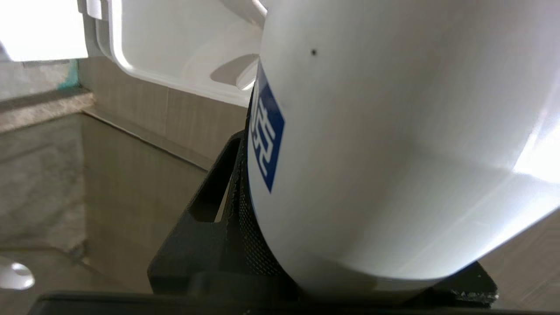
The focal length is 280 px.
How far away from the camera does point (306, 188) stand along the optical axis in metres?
0.06

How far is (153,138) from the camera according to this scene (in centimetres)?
70.8

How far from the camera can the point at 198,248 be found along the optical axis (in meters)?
0.07

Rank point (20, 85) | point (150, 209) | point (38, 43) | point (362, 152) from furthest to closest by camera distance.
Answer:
point (150, 209) > point (20, 85) > point (38, 43) > point (362, 152)

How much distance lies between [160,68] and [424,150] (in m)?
0.29

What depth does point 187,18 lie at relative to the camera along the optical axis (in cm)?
25.2

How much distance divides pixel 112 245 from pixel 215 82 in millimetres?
942

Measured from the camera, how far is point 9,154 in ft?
2.02

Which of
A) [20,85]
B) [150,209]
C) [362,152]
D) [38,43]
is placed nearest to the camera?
[362,152]

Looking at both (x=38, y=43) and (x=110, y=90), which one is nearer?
(x=38, y=43)

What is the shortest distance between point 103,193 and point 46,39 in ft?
2.38

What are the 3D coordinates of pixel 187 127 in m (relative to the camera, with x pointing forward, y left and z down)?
(0.684, 0.228, -0.068)

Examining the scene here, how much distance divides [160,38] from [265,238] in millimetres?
259

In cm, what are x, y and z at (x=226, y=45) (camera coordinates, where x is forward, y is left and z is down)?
(25.8, 5.1, -10.1)

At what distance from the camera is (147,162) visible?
758mm

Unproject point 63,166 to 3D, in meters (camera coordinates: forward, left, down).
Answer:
(0.767, 0.602, 0.030)

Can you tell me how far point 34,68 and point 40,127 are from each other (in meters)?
0.13

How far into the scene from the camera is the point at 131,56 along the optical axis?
280mm

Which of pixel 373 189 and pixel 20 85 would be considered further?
pixel 20 85

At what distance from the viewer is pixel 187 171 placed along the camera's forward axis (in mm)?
736

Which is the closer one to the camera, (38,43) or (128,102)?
(38,43)

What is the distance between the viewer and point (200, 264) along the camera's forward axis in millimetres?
70

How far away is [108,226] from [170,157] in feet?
1.38
